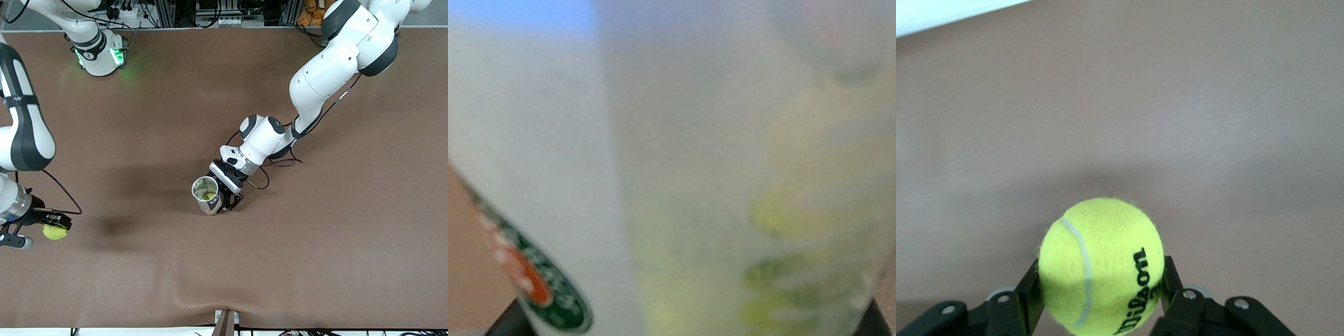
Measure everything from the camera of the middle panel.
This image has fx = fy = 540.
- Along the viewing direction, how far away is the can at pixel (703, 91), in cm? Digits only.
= 6.4
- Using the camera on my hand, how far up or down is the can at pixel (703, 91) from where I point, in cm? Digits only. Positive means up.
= 7.3
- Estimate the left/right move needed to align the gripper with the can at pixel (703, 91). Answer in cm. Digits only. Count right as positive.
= 0.7
